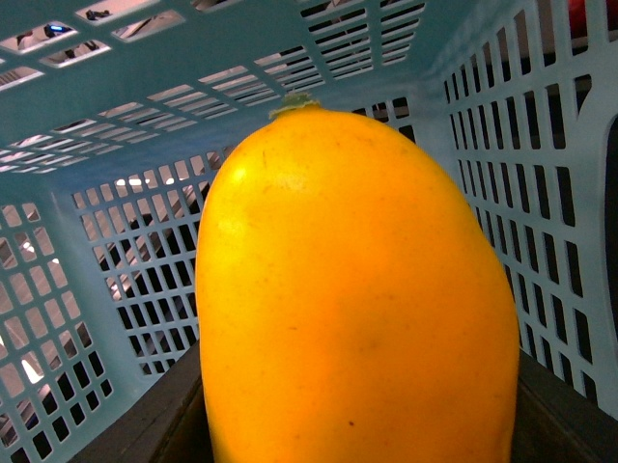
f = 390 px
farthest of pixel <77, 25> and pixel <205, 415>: pixel <77, 25>
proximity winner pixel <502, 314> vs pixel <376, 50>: pixel <502, 314>
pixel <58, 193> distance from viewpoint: 30.4 centimetres
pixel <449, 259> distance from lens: 6.3 centimetres
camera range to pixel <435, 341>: 6.0 centimetres
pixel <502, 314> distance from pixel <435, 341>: 1.5 centimetres
